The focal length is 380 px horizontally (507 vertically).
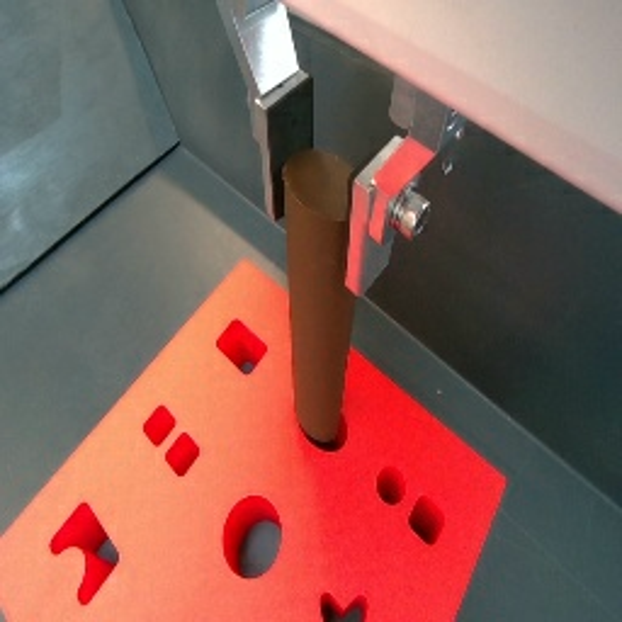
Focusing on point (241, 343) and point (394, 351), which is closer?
point (241, 343)

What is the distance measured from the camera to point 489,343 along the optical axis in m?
0.29

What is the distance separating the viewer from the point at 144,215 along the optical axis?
1.387ft

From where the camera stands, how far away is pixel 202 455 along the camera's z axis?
0.813ft

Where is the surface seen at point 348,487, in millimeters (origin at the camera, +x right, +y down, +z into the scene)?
(28, 82, 235)

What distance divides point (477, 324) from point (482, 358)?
0.076 ft

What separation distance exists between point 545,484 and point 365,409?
0.14 metres

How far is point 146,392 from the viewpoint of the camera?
270 mm

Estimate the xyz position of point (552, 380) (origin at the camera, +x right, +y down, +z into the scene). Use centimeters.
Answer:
(17.8, 3.7, 26.8)

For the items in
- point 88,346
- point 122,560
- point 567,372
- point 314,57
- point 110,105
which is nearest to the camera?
point 122,560

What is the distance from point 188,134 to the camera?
1.487 ft

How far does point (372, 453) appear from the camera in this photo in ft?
0.80

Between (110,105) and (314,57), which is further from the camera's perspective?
(110,105)

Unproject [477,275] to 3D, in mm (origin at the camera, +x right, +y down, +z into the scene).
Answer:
(128, -19, 278)

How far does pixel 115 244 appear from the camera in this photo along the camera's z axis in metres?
0.41

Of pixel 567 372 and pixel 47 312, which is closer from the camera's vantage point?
pixel 567 372

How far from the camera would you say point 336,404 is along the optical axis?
22.7cm

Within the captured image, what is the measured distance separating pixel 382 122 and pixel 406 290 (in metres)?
0.11

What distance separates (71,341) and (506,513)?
384 millimetres

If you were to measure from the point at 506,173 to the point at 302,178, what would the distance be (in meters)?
0.17

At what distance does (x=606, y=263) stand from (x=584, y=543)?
14.7 cm

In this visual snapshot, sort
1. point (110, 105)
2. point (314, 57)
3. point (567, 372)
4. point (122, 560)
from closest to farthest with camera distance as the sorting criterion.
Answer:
point (122, 560) < point (567, 372) < point (314, 57) < point (110, 105)

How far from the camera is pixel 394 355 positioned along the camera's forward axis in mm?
330
